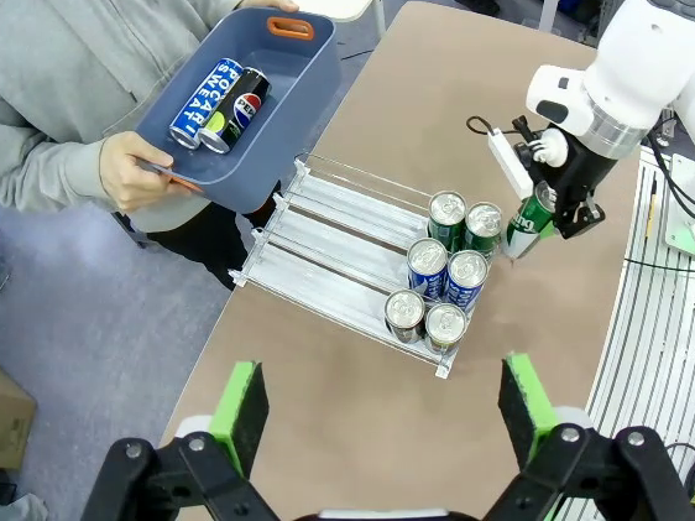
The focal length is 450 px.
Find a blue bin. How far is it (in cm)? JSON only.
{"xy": [287, 119], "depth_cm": 53.4}
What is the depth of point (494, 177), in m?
0.771
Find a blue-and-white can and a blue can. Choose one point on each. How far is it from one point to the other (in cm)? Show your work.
Blue-and-white can: pixel (469, 267), depth ~ 55.6 cm
Blue can: pixel (226, 72), depth ~ 56.9 cm
Gap in the image plane ~ 42.2 cm
Depth gap = 56.9 - 55.6 = 1.3 cm
Distance = sqrt(gap in the image plane**2 + depth gap**2) = sqrt(42.2**2 + 1.3**2) = 42.2 cm
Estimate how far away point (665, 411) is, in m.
0.683
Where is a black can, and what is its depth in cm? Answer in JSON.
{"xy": [246, 97], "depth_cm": 55.7}
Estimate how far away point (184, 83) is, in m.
0.557
